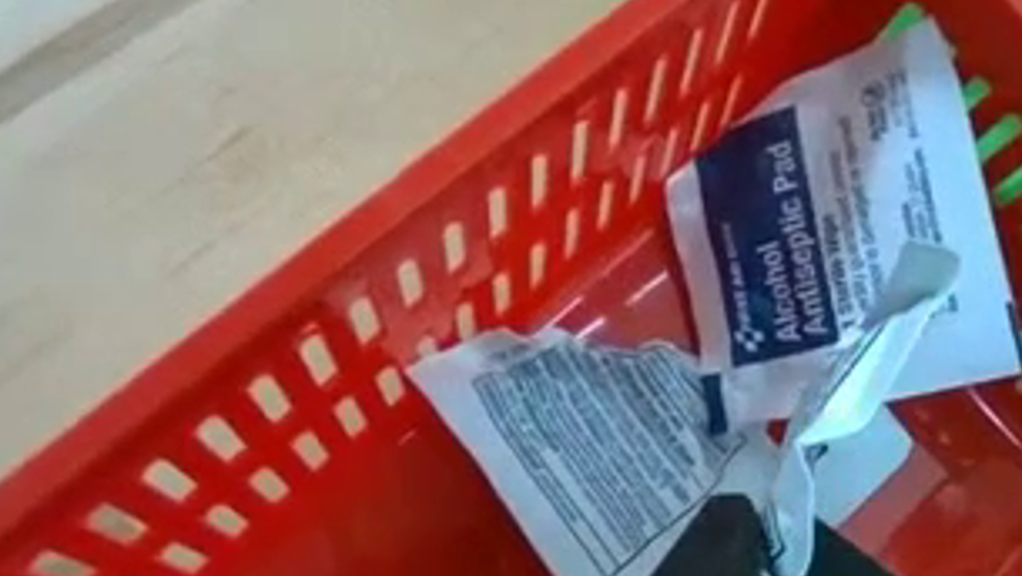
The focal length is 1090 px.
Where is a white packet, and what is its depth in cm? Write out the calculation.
Position in the image: (842, 179)
Edges: (681, 260), (986, 194)
Apparent span = √((986 - 681)² + (260 - 194)²) = 312 px
True span ≈ 4.9 cm
Depth = focal length × true span / apparent span = 1090 × 4.9 / 312 = 17.1 cm
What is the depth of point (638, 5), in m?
0.129
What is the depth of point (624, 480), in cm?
15.7
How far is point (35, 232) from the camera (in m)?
0.158
